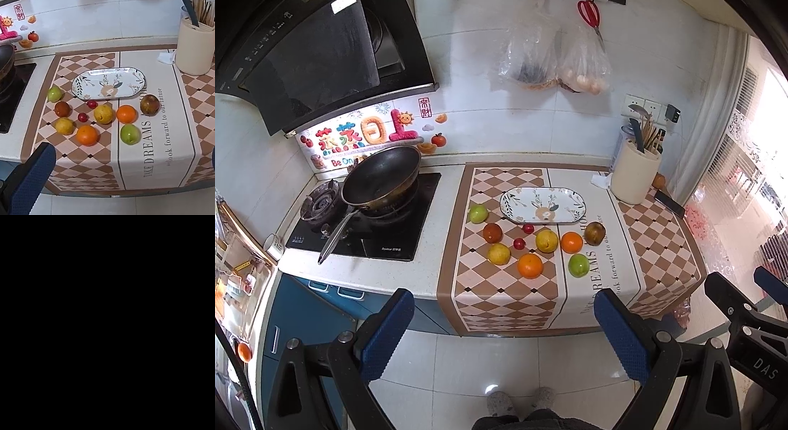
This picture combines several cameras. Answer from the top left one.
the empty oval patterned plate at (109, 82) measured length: 29 centimetres
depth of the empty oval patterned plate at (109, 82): 73 centimetres
